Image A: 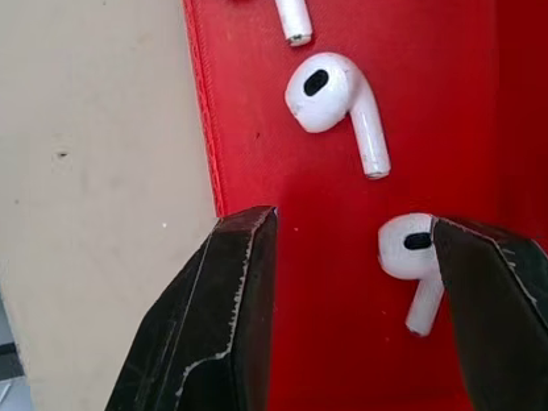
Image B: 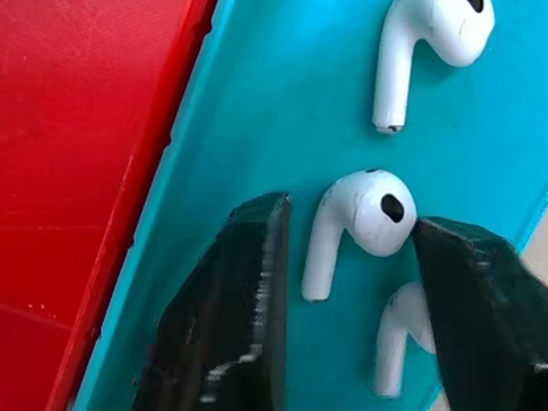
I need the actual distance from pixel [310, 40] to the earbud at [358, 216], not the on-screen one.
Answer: Roughly 3 cm
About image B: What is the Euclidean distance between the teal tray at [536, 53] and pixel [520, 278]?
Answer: Roughly 6 cm
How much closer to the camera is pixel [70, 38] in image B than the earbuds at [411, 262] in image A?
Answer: 2 cm
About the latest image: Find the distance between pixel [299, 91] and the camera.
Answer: Roughly 10 cm
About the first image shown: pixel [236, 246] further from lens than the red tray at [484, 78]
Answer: No
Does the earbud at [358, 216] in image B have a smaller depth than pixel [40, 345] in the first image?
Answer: Yes
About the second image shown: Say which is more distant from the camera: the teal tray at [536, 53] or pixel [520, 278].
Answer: The teal tray at [536, 53]
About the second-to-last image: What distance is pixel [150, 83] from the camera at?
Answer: Roughly 13 cm
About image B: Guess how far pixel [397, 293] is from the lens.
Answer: Roughly 11 cm
